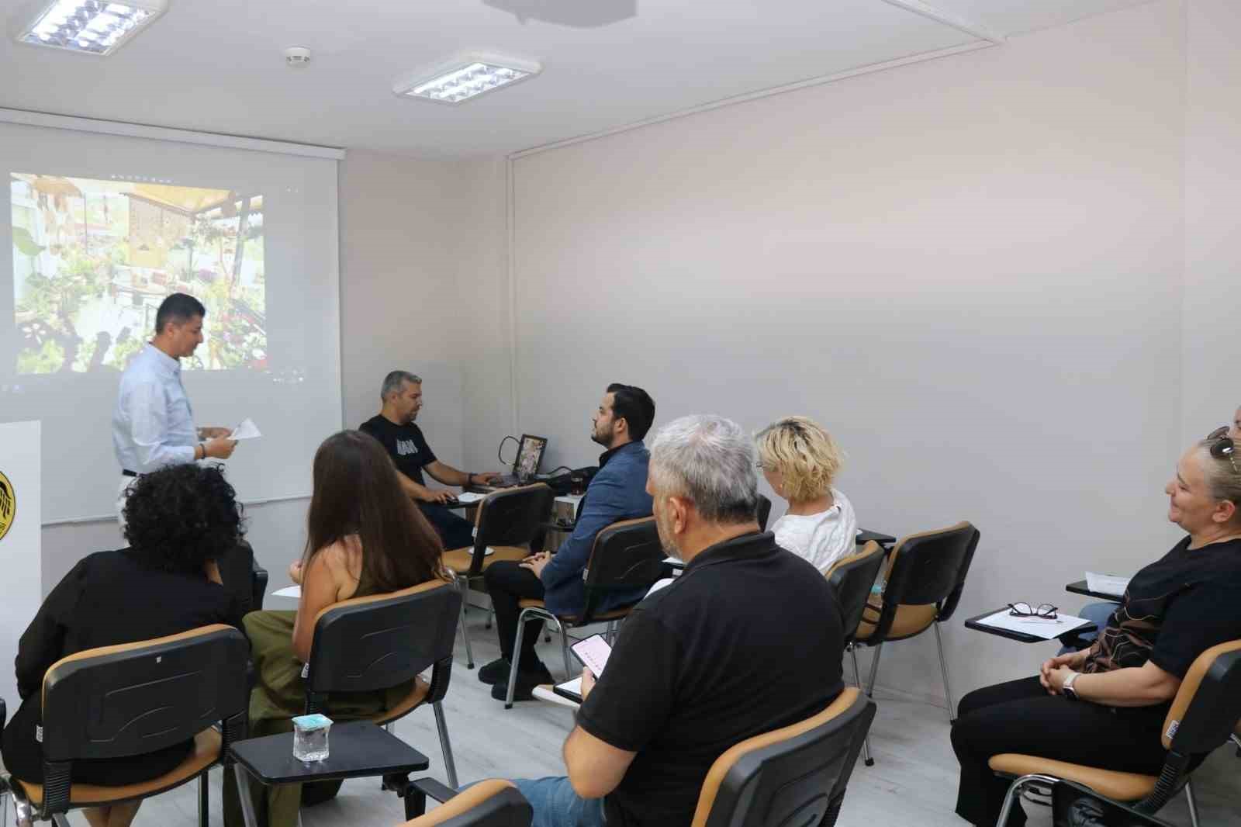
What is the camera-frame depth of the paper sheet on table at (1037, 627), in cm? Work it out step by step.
Opposite edges: (977, 618), (1084, 628)
Real span across the line of sight ≈ 31.0 cm
Span in pixels = √((1084 - 977)² + (628 - 618)²) = 107 px
Focal length ≈ 990 px
Distance = focal length × real span / span in pixels = 990 × 31.0 / 107 = 286.8 cm
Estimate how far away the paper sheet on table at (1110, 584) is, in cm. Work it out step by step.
Opposite edges: (1084, 579), (1127, 586)
Real span across the line of sight ≈ 13.9 cm
Span in pixels = √((1127 - 1084)² + (586 - 579)²) = 44 px
Distance = focal length × real span / span in pixels = 990 × 13.9 / 44 = 312.8 cm
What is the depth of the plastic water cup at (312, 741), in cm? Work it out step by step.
Opposite edges: (311, 713), (311, 762)
Real span across the line of sight ≈ 9.8 cm
Span in pixels = 762 - 713 = 49 px
Distance = focal length × real span / span in pixels = 990 × 9.8 / 49 = 198.0 cm
